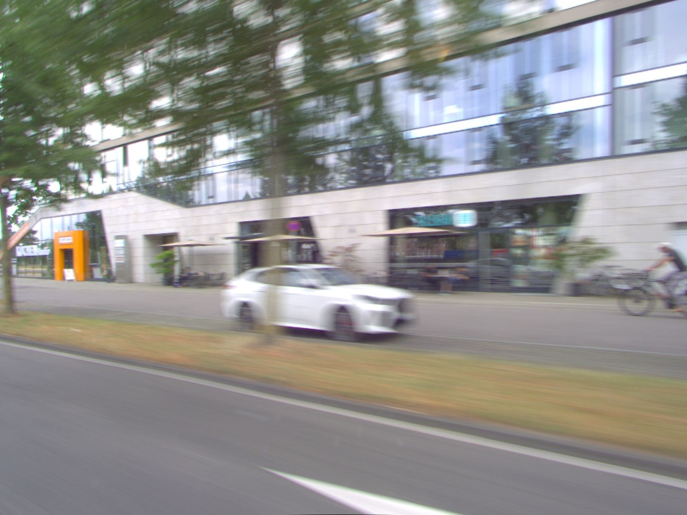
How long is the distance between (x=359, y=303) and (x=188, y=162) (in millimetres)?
4269

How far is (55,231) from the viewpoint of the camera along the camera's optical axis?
36300mm

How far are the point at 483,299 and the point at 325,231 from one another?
30.6 ft

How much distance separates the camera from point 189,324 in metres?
11.4

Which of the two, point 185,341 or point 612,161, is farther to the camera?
point 612,161

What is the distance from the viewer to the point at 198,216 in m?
27.4

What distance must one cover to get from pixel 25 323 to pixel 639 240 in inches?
750

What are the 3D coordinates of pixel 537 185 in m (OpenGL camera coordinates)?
(7.69, 2.75, -16.84)

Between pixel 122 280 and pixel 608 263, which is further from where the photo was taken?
pixel 122 280

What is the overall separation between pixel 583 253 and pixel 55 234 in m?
39.8

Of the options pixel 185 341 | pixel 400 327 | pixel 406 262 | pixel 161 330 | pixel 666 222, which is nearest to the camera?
pixel 185 341

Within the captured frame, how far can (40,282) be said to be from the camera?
33.1 meters

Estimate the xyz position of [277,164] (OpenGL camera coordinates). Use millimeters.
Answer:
(-1085, 1465, -6924)

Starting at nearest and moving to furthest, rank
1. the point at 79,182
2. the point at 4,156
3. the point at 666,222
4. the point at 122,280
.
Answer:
the point at 4,156 → the point at 79,182 → the point at 666,222 → the point at 122,280

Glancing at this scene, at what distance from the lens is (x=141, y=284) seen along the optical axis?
29019 millimetres

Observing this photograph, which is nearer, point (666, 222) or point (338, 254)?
point (666, 222)

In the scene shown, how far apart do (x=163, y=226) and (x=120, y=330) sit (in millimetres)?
21505

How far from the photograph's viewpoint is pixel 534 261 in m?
17.1

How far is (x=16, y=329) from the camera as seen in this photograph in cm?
931

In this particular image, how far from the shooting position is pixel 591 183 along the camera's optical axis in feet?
52.1

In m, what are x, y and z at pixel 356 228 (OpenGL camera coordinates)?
(0.66, 1.40, -21.14)

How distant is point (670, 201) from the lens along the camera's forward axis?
1464 centimetres

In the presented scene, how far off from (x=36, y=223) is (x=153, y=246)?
17182 millimetres
